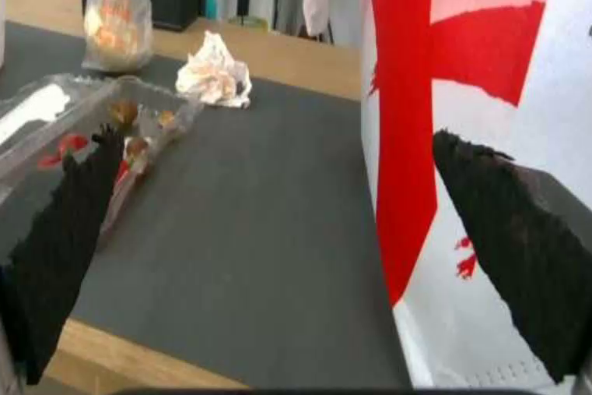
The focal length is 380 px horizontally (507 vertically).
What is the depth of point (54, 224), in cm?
9.1
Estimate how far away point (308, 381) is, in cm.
21.6
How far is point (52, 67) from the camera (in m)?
0.512
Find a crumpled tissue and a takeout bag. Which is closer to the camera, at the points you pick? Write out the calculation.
Crumpled tissue: at (215, 73), depth ≈ 48.4 cm
Takeout bag: at (498, 18), depth ≈ 16.2 cm
Depths: 16.2 < 48.4
Closer to the camera: takeout bag
